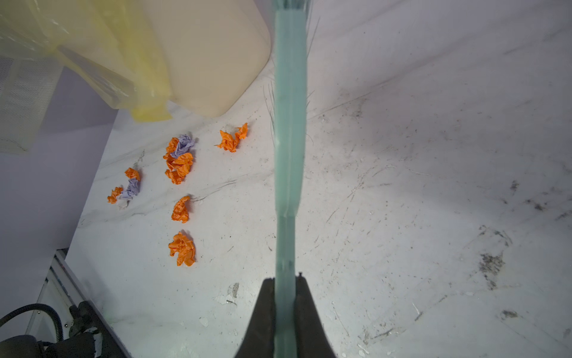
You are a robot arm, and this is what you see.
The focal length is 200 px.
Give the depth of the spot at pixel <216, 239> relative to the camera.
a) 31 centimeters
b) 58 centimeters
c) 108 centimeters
a)
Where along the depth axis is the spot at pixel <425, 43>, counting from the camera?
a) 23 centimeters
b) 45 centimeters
a)
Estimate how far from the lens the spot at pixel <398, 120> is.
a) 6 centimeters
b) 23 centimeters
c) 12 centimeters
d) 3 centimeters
b)
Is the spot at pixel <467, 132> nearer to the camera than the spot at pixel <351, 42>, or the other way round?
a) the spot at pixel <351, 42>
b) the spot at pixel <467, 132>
b)
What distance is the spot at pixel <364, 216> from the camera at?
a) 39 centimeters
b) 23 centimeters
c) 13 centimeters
b)
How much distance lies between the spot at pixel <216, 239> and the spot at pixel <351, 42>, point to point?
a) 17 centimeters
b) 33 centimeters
b)
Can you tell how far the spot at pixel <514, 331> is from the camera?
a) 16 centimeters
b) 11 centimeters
a)
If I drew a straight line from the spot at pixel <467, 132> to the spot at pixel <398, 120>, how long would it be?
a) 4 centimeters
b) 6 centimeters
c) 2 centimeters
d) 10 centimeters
b)
